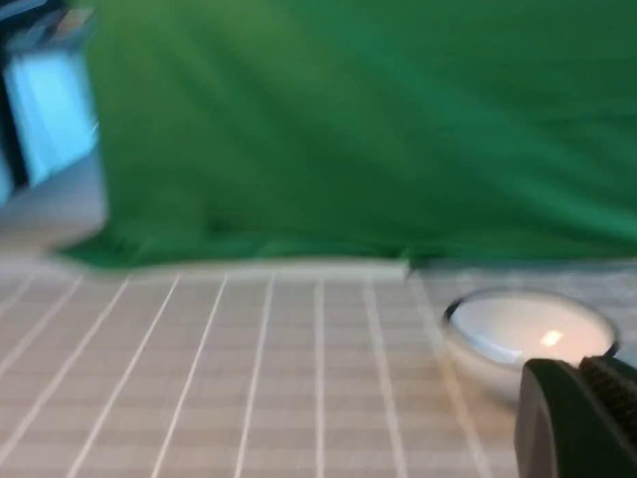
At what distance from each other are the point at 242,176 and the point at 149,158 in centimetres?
9.6

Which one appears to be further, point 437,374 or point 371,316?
point 371,316

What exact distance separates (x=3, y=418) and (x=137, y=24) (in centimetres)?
37.8

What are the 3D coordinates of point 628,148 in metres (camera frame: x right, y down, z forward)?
(0.319, -0.093, 0.637)

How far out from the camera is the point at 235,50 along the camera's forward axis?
23.63 inches

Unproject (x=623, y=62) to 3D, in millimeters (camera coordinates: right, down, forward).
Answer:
(300, -173, 610)

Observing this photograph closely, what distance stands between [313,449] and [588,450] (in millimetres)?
311

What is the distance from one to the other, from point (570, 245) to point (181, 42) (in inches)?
17.74

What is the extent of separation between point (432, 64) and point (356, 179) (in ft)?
0.440

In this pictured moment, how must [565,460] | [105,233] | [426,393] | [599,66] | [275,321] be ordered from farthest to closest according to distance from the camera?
1. [105,233]
2. [599,66]
3. [275,321]
4. [426,393]
5. [565,460]

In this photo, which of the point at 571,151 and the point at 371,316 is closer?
the point at 371,316

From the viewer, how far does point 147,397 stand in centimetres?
43.0

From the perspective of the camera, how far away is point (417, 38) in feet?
1.962

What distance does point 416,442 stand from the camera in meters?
0.384

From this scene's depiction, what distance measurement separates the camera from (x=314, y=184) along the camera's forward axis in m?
0.644

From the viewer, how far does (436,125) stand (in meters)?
0.621

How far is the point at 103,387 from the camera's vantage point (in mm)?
441

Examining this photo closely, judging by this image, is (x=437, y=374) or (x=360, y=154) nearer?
(x=437, y=374)

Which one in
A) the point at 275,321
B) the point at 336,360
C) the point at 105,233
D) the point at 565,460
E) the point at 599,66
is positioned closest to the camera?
the point at 565,460

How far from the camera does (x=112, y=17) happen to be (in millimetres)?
604

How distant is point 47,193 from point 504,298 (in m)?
0.699

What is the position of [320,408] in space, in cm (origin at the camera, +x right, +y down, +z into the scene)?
(0.2, 11.4, 41.6)

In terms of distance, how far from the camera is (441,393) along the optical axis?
0.433 m
